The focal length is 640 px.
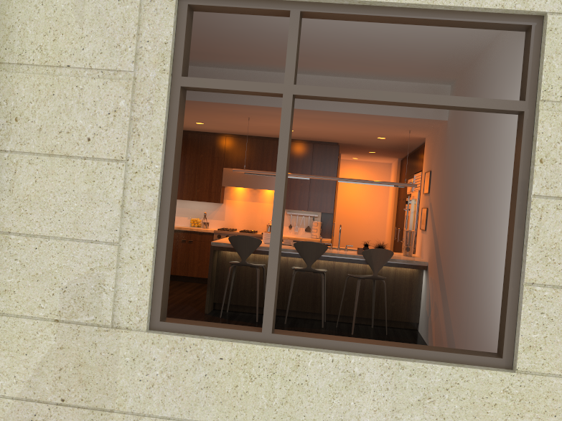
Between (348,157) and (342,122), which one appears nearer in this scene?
(342,122)

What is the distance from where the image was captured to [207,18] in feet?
17.8

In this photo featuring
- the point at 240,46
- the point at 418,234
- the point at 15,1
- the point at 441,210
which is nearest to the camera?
the point at 15,1

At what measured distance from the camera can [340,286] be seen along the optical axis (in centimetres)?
821

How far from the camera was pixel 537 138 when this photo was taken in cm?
382

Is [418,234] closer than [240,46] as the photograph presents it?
No

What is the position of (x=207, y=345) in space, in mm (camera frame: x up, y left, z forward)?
(-853, 467, 4049)

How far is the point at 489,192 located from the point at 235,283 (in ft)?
13.8

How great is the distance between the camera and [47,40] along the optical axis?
418 centimetres

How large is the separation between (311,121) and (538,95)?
4727mm

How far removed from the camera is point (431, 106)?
13.3ft

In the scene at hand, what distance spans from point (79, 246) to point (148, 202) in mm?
538

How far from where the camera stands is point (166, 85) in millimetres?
4104

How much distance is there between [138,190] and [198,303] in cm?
486

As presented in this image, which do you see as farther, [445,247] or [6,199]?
[445,247]

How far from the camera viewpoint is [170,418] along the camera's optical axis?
4092 mm

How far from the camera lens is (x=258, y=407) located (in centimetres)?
401

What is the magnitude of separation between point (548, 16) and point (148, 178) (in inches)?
105

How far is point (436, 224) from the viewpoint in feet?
24.4

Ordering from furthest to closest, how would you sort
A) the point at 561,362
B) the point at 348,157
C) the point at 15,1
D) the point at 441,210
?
the point at 348,157 > the point at 441,210 > the point at 15,1 > the point at 561,362

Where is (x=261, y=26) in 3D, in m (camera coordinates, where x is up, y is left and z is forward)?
(1.60, 0.17, 5.50)

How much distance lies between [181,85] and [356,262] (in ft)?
14.2

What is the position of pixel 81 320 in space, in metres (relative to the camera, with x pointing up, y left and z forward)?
(-0.71, 1.29, 4.16)
